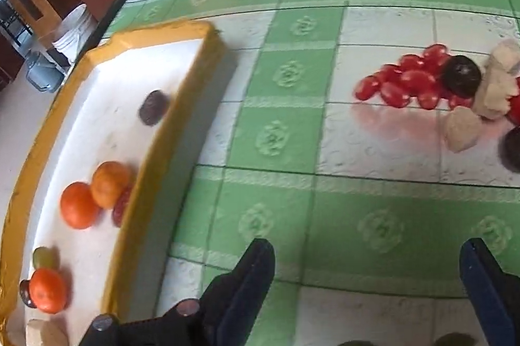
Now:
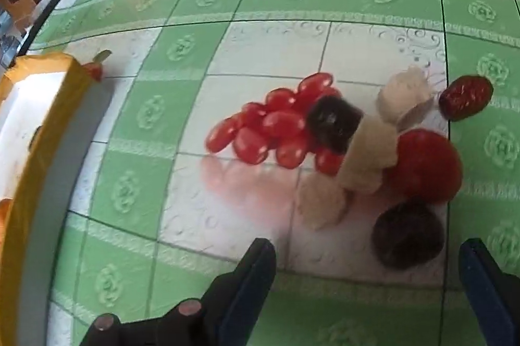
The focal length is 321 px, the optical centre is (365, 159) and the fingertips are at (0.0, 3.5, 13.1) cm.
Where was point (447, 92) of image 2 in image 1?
out of view
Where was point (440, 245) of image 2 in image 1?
out of view
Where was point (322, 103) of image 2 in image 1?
[453, 61]
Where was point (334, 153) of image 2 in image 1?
[462, 98]
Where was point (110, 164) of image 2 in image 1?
[249, 117]
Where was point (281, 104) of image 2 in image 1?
[413, 65]
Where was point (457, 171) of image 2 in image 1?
out of view
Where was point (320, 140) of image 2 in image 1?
[451, 88]
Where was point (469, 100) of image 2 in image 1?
out of view
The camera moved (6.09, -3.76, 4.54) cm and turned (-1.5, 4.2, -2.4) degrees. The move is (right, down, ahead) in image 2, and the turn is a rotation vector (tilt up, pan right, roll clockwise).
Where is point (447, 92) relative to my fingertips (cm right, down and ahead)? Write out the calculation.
Same point in image 1: out of view, so can't triangulate
Estimated depth ≈ 14.6 cm
Right of the camera ≈ 3.9 cm
Down from the camera ≈ -3.2 cm
Offset = (right, down, depth) − fingertips = (3.9, -3.2, 14.6) − (0.0, 3.5, 13.1) = (3.9, -6.7, 1.5) cm
Would closing now pinch that exact spot? no
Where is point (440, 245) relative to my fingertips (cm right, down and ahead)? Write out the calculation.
Same point in image 1: out of view, so can't triangulate
Estimated depth ≈ 11.7 cm
Right of the camera ≈ 2.9 cm
Down from the camera ≈ 3.3 cm
Offset = (right, down, depth) − fingertips = (2.9, 3.3, 11.7) − (0.0, 3.5, 13.1) = (2.9, -0.2, -1.4) cm
Would closing now pinch that exact spot? maybe
